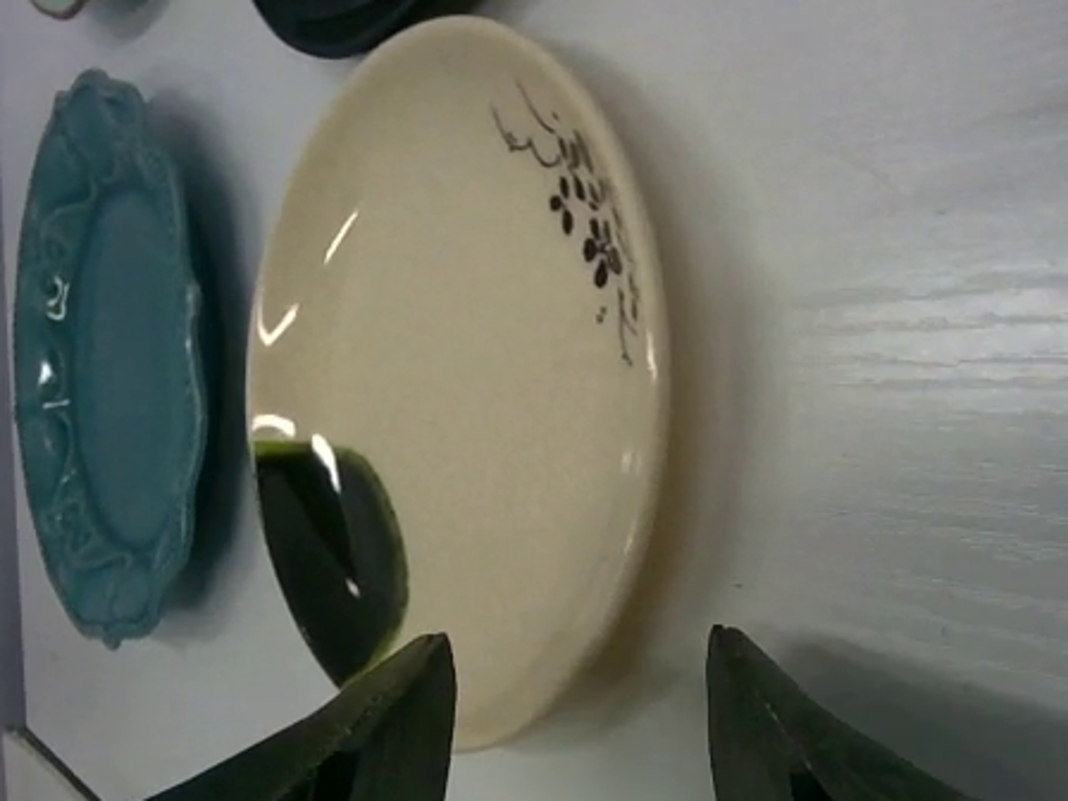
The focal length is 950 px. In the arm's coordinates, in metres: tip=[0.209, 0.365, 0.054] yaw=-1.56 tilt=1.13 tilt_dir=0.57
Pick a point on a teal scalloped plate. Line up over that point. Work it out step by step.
Teal scalloped plate: at (96, 363)
Where the gripper would land: (699, 643)
Offset right in the image ≈ -0.310 m
Offset up in the image ≈ 0.092 m
Image right, in the arm's axes = (cos(yaw), sin(yaw)) = (cos(-1.56), sin(-1.56)) = (0.011, -1.000)
Image up, in the arm's axes = (-sin(yaw), cos(yaw)) = (1.000, 0.011)
Move = offset right × image right + offset up × image up = -0.310 × (0.011, -1.000) + 0.092 × (1.000, 0.011) = (0.089, 0.311) m
New position = tip + move = (0.209, 0.365) + (0.089, 0.311) = (0.298, 0.676) m
Length of the move = √(0.089² + 0.311²) = 0.323 m
Lined up already (within 0.02 m)? 0.323 ≥ 0.02, so no
